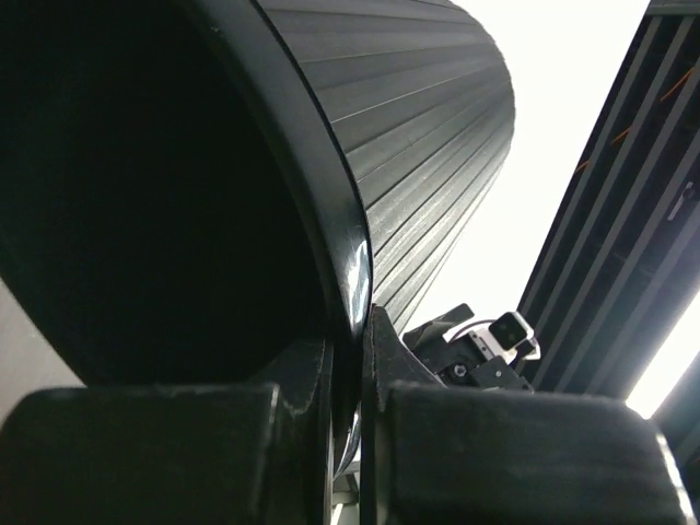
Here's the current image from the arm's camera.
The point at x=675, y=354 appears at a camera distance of 173.9cm.
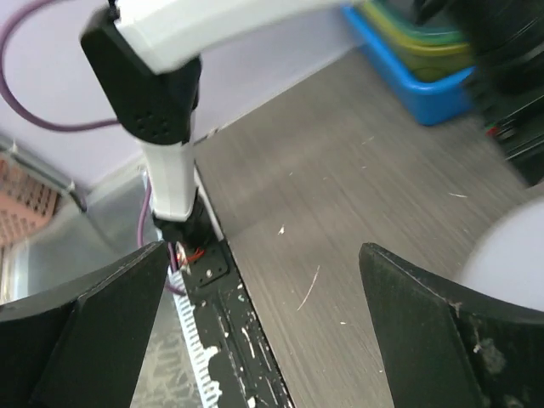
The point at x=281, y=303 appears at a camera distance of 53.7cm.
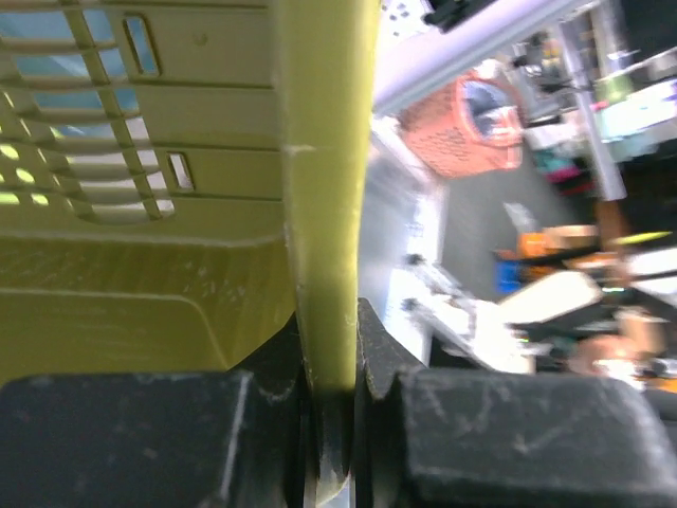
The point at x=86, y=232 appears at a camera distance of 25.8cm.
